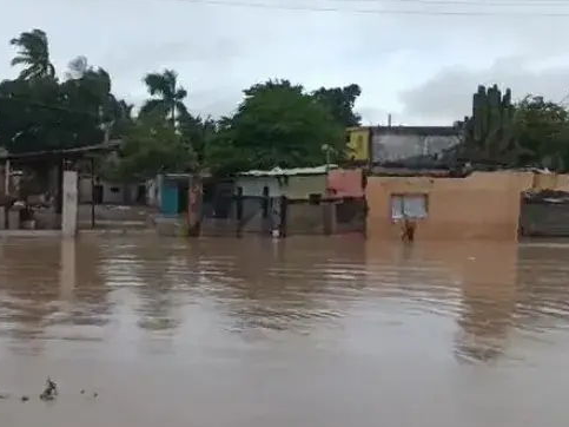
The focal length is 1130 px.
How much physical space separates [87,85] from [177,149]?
36.6ft

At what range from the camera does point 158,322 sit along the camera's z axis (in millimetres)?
13898

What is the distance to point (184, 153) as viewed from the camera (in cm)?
5926

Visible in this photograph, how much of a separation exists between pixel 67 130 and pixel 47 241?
1419 inches

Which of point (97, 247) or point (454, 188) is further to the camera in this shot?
point (454, 188)

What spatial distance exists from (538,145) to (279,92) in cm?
1327

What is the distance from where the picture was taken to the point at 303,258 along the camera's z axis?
26.1 m

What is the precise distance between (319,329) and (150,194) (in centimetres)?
5209

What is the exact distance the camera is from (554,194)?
3911 centimetres

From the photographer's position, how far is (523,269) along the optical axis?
24.0 metres

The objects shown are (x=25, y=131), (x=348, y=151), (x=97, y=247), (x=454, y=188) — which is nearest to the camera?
(x=97, y=247)

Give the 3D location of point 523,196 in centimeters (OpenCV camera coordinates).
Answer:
(807, -58, 3852)

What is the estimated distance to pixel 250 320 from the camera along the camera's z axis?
1435 cm

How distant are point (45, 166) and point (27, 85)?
71.2 feet

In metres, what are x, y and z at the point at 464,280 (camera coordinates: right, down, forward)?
(3.33, 1.23, 21.07)

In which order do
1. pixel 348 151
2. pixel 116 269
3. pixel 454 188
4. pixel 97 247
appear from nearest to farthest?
pixel 116 269, pixel 97 247, pixel 454 188, pixel 348 151

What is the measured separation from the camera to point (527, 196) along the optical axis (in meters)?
38.7

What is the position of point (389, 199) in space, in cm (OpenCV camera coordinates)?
(345, -45, 3742)

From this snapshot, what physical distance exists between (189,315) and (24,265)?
28.8 ft

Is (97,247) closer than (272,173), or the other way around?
(97,247)

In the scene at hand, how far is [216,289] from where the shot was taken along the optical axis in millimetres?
18322

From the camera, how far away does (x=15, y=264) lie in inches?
899

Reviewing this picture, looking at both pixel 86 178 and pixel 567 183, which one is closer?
pixel 567 183
